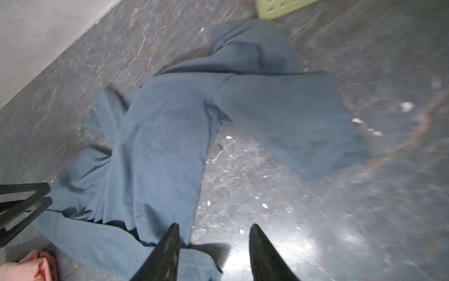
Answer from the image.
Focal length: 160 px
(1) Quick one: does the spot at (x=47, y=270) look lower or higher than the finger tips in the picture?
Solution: lower
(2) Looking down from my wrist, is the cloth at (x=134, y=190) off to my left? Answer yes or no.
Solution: yes
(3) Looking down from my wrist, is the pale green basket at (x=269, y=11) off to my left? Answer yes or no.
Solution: no
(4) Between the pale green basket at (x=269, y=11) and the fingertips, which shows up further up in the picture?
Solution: the pale green basket at (x=269, y=11)
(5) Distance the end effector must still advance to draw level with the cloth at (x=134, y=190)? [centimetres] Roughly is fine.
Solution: 16
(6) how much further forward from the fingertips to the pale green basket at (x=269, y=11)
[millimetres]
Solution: 198
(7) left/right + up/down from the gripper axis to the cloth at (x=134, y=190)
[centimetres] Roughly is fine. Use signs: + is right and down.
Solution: (-15, 12)
